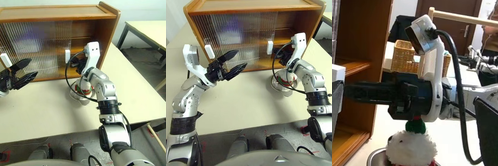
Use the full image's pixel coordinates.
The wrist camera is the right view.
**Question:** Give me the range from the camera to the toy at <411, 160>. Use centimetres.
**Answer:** About 32.8 centimetres

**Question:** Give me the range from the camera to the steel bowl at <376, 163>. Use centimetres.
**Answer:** About 38.3 centimetres

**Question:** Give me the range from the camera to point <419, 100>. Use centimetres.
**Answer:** About 28.9 centimetres

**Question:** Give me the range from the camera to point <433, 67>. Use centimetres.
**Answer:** About 30.9 centimetres

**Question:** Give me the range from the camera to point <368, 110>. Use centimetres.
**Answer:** About 48.2 centimetres

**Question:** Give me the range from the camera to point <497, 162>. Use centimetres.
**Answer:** About 9.1 centimetres

